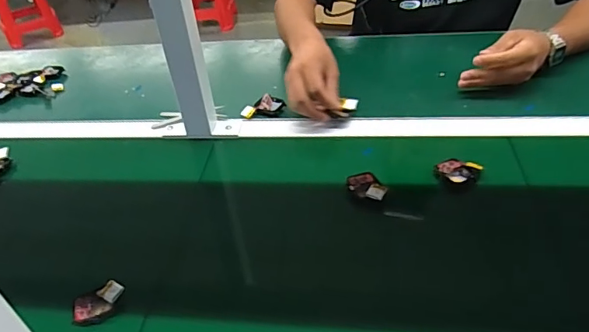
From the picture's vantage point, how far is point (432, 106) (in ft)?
2.28

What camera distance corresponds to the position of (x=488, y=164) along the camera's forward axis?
0.60 m

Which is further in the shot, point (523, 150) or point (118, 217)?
point (118, 217)

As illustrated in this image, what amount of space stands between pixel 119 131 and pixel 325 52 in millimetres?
337

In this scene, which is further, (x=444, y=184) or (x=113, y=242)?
(x=113, y=242)

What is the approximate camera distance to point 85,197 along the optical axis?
0.72 metres

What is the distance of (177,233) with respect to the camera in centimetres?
78.1

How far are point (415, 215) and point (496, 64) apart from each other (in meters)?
0.25

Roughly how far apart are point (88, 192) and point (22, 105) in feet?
0.82

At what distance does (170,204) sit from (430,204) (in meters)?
0.42

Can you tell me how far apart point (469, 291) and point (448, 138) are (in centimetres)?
21.0

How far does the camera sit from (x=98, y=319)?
0.45 metres

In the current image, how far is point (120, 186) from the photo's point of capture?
737 millimetres

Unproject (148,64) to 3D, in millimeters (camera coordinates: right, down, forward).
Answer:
(-286, -197, 892)

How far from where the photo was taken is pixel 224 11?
9.121 feet

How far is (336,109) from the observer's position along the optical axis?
0.68 metres

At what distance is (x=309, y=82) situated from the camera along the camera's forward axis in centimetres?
63.9

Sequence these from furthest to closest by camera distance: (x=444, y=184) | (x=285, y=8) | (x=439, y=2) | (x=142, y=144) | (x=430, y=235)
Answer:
1. (x=439, y=2)
2. (x=285, y=8)
3. (x=142, y=144)
4. (x=430, y=235)
5. (x=444, y=184)

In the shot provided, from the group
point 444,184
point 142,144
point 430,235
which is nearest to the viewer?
point 444,184

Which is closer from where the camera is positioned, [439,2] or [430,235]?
[430,235]

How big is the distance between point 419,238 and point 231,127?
317 millimetres

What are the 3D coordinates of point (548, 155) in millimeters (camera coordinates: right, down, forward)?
(318, -12, 591)

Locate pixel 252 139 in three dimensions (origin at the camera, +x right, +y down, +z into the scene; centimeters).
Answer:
(-6.5, -3.9, 68.8)
